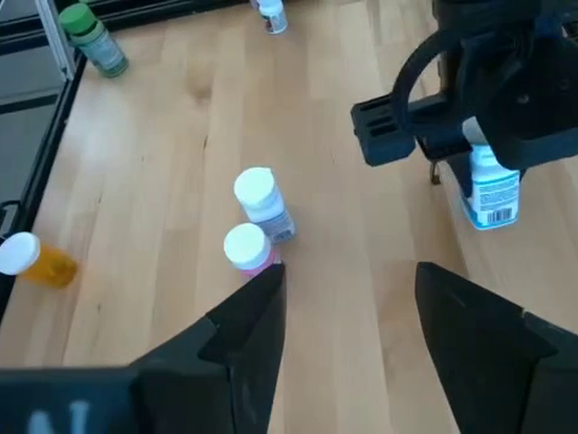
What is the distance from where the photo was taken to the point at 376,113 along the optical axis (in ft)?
0.792

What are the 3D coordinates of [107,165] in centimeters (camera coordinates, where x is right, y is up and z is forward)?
(-24.3, 6.9, 54.6)

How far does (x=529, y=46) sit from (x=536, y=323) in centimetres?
17.3

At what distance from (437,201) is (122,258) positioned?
1.174ft

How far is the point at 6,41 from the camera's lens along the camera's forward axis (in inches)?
28.91

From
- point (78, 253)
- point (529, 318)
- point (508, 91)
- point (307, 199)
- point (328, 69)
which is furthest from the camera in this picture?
point (328, 69)

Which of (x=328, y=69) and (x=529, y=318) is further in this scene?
(x=328, y=69)

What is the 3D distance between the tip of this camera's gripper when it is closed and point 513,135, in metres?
0.129

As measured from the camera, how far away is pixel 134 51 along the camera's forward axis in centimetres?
66.5

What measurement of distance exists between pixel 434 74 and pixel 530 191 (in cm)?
22.2

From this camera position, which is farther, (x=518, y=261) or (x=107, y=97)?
(x=107, y=97)

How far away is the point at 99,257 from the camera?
474 millimetres

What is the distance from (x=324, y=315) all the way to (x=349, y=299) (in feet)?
0.093

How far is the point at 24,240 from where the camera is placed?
427 mm

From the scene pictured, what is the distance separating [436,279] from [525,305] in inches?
9.76

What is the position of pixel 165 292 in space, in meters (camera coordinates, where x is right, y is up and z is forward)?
(-0.131, -0.080, 0.428)

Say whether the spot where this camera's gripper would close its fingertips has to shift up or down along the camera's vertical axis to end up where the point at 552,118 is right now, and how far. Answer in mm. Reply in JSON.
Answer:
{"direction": "up", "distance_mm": 65}

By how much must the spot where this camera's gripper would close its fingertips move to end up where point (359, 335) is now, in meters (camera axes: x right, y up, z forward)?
(0.045, -0.089, 0.243)

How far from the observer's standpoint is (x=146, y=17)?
0.686 m

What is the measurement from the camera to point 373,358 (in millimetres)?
338

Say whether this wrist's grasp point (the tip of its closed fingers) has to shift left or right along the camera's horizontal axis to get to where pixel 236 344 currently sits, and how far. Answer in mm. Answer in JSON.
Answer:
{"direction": "left", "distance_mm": 28}

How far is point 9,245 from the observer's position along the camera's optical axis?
0.427 m

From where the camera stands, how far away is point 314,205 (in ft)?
1.419

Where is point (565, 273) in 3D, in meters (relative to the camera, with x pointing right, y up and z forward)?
(0.219, -0.045, 0.291)

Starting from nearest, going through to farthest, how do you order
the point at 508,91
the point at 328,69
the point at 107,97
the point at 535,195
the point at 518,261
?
the point at 508,91 < the point at 518,261 < the point at 535,195 < the point at 328,69 < the point at 107,97

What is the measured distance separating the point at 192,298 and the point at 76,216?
0.213m

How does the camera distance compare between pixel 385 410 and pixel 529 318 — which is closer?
pixel 529 318
